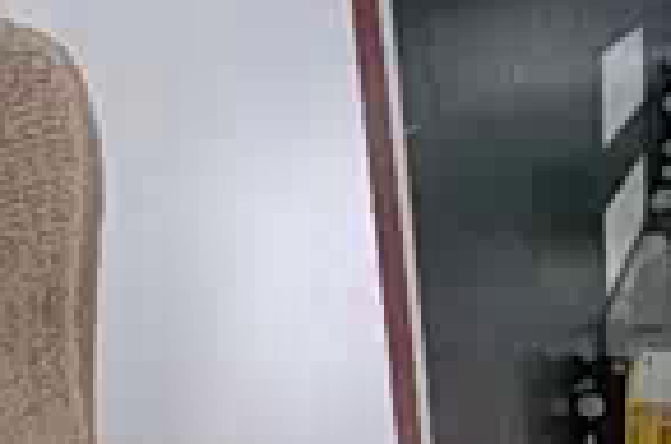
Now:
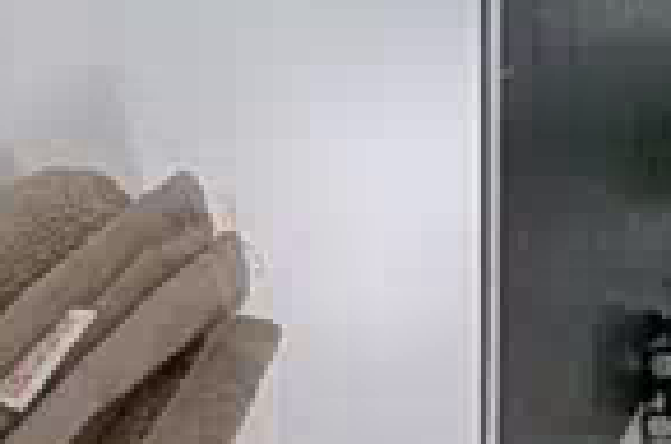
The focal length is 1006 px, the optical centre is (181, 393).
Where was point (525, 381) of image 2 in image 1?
[457, 432]
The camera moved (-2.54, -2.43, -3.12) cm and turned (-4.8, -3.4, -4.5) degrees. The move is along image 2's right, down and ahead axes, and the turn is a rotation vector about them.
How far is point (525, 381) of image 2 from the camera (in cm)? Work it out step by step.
Match in image 1: (457, 432)
Lens distortion: small
With the camera's turn undone = (457, 432) rotated by (4.8, 3.4, 4.5) degrees = (521, 372)
Parallax in y = 372 - 381 = -9 px, too small to triangulate
Depth by eye ~ 305.8 cm
